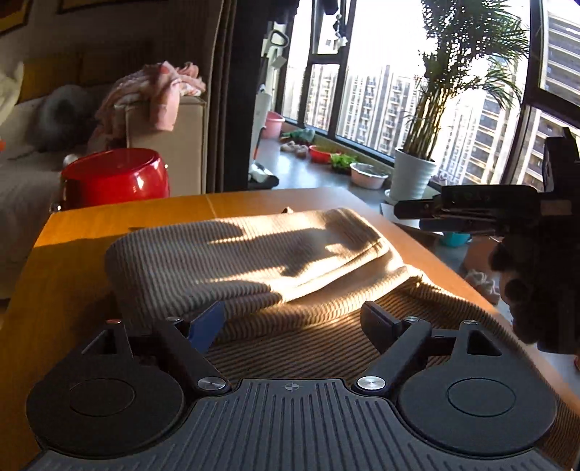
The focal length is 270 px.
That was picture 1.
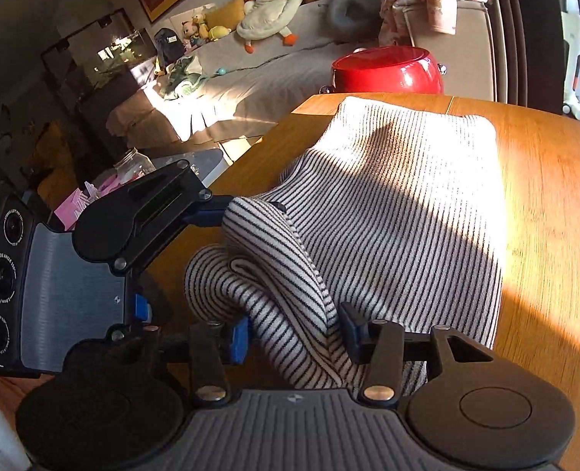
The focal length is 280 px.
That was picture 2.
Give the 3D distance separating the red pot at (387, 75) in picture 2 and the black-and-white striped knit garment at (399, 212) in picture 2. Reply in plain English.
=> Roughly 398mm in a straight line.
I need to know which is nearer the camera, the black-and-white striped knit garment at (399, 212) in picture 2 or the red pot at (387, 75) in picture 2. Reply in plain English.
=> The black-and-white striped knit garment, I think.
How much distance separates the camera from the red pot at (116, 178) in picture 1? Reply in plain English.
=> Looks like 390mm.
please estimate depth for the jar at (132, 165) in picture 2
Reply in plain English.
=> Roughly 736mm from the viewpoint.
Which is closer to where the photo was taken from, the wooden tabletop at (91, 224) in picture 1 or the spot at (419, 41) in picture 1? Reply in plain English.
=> Looks like the wooden tabletop at (91, 224) in picture 1.
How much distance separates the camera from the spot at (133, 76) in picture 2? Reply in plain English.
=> 2074mm, roughly.
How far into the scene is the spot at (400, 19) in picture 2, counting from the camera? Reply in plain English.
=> 598mm.
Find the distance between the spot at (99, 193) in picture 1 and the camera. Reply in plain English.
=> 372mm, roughly.
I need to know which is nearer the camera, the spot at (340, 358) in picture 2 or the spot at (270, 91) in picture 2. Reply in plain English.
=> The spot at (340, 358) in picture 2 is the nearer one.
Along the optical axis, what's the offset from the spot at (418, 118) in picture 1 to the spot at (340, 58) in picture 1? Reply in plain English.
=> My estimate is 869mm.
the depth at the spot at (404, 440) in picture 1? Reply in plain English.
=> The depth is 41mm.
